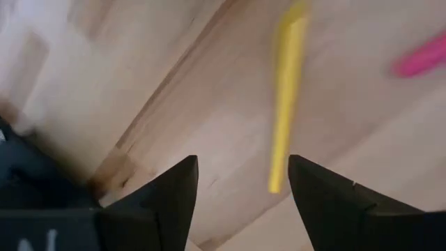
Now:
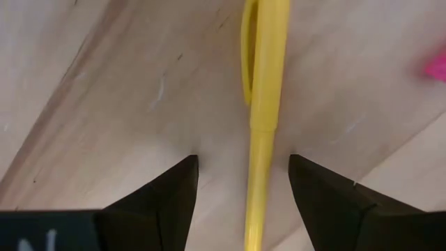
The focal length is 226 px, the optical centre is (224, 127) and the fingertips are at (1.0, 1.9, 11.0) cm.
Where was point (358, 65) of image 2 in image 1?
[350, 64]
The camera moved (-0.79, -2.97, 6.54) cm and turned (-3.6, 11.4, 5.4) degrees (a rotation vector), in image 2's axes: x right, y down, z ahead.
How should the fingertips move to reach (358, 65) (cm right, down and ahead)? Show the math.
In image 1: (350, 64)
Lens distortion: small
With the camera's turn undone = (350, 64) rotated by (3.6, -11.4, -5.4) degrees = (292, 45)
Shift in x = 292 - 358 = -66 px
Pixels from centre = 292 - 224 = 68 px
Depth = (focal length · move right - pixels from centre · move ahead) / shift = (226 · (-0.79) - 68 · 6.54) / (-66) = (-178.54 - 444.72) / (-66) = -623.26 / (-66) = 9.4 cm
Right of the camera = (x - centre x) · depth / focal length = (358 - 224) · 9.4 / 226 = 5.6 cm
Down from the camera = (y - centre y) · depth / focal length = (65 - 127) · 9.4 / 226 = -2.6 cm
Offset = (right, down, depth) - fingertips = (5.6, -2.6, 9.4) - (1.0, 1.9, 11.0) = (4.6, -4.5, -1.6) cm
Would closing now pinch that exact spot? no
